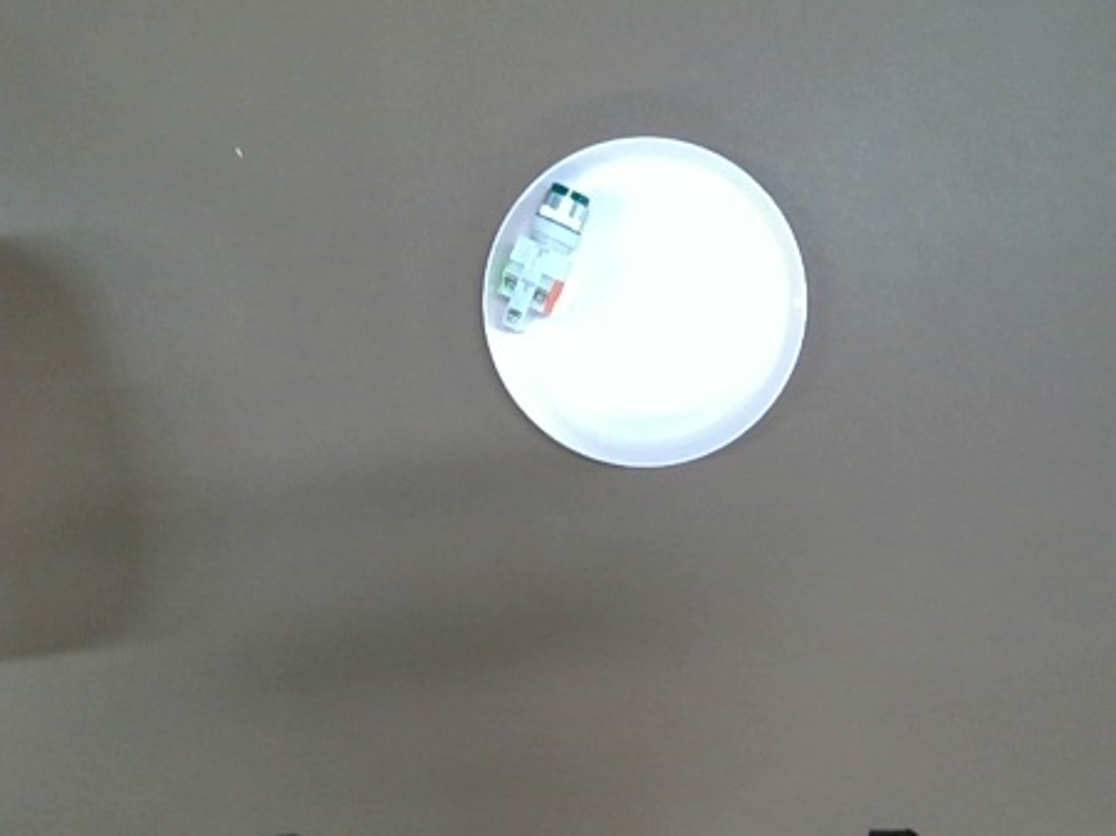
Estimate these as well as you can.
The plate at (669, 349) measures 7.2 inches across.
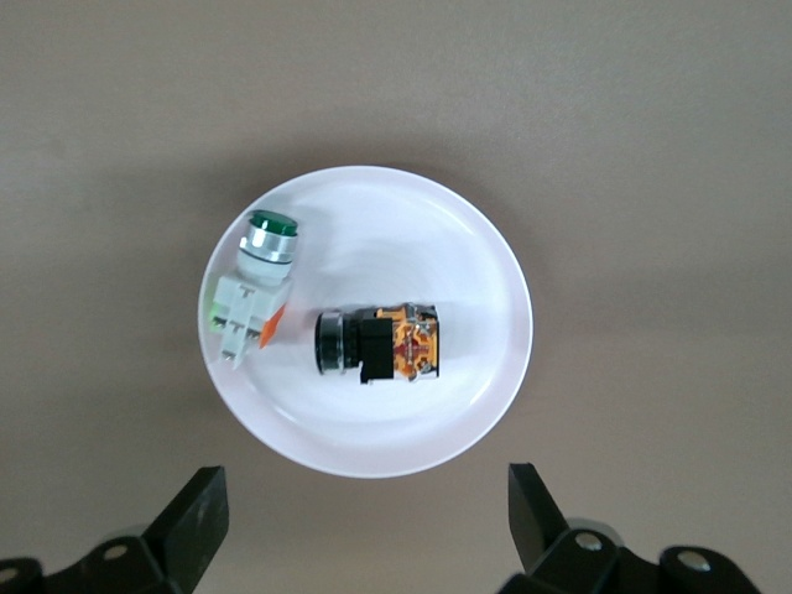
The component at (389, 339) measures 1.6 inches across.
